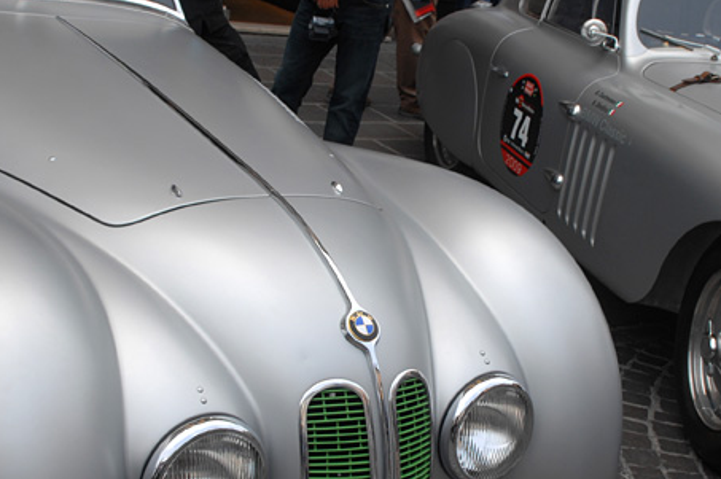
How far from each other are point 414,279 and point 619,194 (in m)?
1.83

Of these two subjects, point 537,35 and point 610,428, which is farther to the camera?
point 537,35

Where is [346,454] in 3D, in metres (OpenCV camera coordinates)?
(-0.03, 0.42, 2.25)

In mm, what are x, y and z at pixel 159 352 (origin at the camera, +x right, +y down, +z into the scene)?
(-377, 214, 2174)

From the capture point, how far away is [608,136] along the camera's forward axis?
14.2 feet

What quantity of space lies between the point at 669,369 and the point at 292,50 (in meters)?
2.24

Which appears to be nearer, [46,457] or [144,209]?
[46,457]

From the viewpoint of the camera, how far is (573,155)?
15.0 ft

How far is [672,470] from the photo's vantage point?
3.58 meters

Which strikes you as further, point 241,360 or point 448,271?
point 448,271

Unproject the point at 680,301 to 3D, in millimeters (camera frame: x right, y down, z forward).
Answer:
(1155, 224, 4078)

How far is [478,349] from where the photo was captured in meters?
2.51

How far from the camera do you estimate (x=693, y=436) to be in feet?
12.2

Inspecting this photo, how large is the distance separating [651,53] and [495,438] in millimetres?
2718

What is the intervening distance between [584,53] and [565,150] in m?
0.53

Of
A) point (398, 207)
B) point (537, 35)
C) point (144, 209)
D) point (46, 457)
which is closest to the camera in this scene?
point (46, 457)

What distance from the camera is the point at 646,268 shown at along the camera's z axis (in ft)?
13.2

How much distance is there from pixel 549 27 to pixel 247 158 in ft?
9.61

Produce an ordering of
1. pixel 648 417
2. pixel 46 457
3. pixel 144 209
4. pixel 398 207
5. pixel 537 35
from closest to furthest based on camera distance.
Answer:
1. pixel 46 457
2. pixel 144 209
3. pixel 398 207
4. pixel 648 417
5. pixel 537 35

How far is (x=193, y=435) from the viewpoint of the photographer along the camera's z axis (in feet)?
6.78

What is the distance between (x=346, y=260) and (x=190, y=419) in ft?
1.77

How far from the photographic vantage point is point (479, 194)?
10.0 ft

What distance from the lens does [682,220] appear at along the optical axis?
3827 mm
